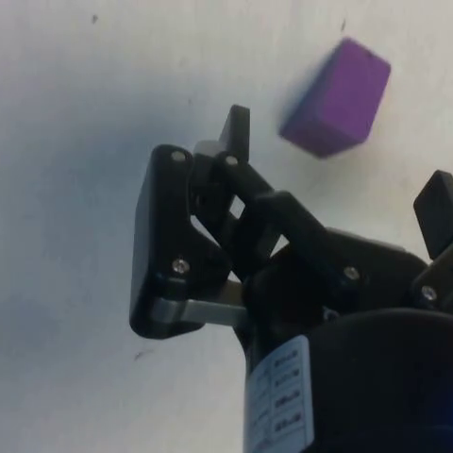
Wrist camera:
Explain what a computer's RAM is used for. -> RAM temporarily stores the data and programs a computer is actively using so they can be accessed quickly.
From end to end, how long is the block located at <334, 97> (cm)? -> 5.7 cm
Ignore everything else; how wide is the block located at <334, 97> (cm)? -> 3.6 cm
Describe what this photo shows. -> A black robotic gripper with metal screws and a white printed label reaches in from the lower right over a pale, lightly marked surface. A purple block lies on the surface near the top right. The picture is somewhat blurry.
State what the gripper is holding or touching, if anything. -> Nothing, as far as can be seen.
